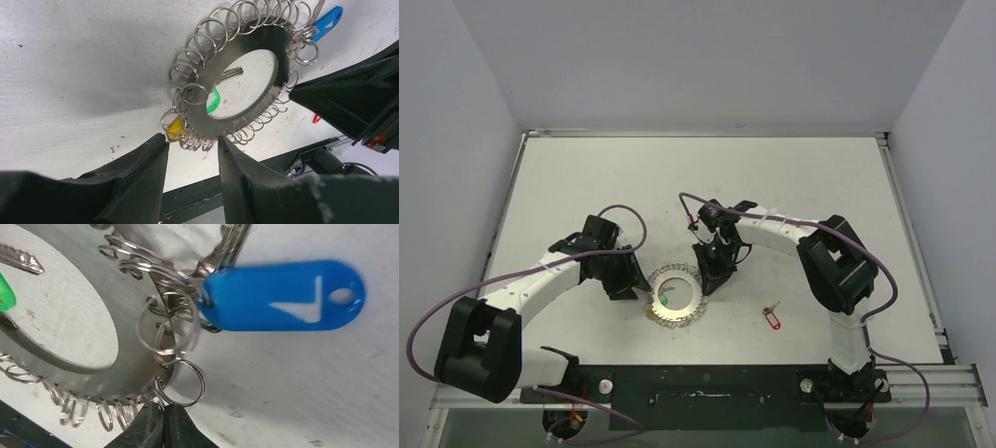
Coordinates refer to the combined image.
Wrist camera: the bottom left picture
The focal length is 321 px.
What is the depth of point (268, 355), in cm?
11.7
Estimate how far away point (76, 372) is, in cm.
18.4
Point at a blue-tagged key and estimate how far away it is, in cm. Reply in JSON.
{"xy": [283, 295], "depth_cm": 9.5}
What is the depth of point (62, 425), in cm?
26.3
